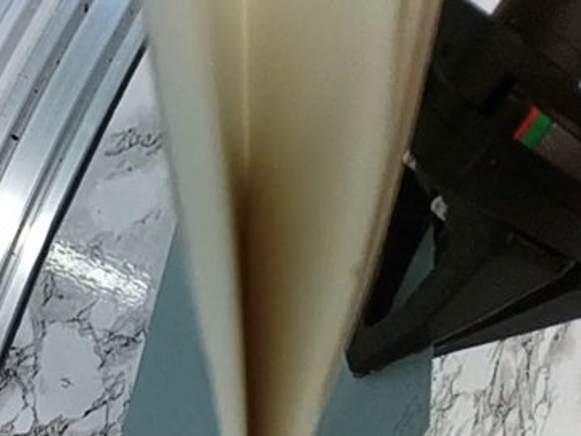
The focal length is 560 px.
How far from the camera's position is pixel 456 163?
0.299 feet

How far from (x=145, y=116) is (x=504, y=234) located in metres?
0.243

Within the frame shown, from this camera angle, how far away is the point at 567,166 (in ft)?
0.305

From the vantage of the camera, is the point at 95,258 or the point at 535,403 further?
the point at 535,403

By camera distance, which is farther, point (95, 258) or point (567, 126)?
point (95, 258)

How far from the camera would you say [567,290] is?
115mm

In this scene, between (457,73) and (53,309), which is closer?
(457,73)

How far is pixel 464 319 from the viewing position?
0.126 metres

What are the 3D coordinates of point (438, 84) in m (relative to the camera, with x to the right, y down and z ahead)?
(0.026, -0.023, 0.093)

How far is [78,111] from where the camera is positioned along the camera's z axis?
29.7 cm

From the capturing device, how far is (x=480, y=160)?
0.295 feet

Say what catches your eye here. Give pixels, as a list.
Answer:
- letter (287, 189)

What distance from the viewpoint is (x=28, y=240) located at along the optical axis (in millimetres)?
283

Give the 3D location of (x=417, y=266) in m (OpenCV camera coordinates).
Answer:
(0.037, 0.014, 0.158)

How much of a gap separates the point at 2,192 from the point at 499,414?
0.338m

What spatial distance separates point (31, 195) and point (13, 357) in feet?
0.301

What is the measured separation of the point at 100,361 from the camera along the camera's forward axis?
0.284 meters
